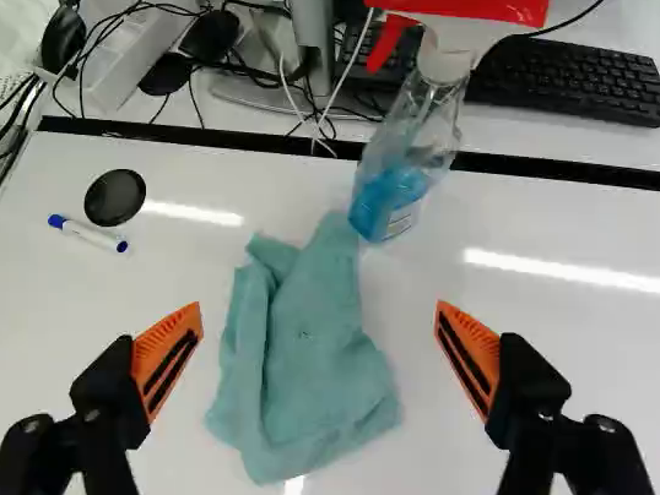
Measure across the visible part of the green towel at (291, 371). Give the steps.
Actual size ≈ 25.1 cm
Endpoints: (259, 236), (315, 467)
Size in pixels = √((315 − 259)² + (467 − 236)²) = 238 px
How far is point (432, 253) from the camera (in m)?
0.35
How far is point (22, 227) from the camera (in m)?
0.41
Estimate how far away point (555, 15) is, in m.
0.44
